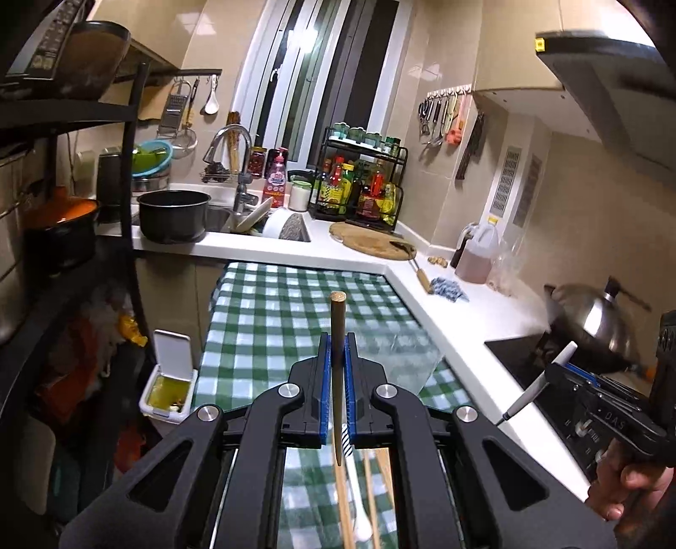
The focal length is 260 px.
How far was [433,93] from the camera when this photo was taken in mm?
918

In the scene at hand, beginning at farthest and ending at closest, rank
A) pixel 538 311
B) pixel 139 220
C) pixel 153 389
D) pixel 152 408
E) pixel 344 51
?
pixel 344 51 → pixel 538 311 → pixel 153 389 → pixel 152 408 → pixel 139 220

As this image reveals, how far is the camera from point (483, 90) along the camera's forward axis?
2.096 feet

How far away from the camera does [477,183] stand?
871 millimetres

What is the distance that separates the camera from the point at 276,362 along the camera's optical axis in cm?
42.6

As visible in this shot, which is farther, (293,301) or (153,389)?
(153,389)

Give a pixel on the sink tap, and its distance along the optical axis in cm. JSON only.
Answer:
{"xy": [247, 151], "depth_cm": 93.5}

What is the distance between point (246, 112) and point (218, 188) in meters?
0.43

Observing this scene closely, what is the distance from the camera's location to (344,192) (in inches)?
44.38

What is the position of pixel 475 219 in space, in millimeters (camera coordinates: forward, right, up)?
(949, 566, 226)

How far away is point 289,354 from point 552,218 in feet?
3.34

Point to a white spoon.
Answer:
(359, 498)

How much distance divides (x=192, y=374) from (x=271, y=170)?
3.019ft

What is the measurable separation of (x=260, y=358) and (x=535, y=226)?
1.06 metres

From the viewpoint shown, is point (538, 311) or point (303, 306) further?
point (538, 311)

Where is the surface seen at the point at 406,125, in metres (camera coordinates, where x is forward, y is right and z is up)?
(1.149, 0.348, 0.767)

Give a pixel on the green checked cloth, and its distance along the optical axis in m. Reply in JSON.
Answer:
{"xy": [262, 321], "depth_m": 0.519}

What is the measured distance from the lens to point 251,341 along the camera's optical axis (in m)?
0.46

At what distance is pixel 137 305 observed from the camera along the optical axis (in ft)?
2.15

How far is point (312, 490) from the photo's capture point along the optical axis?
0.24 metres
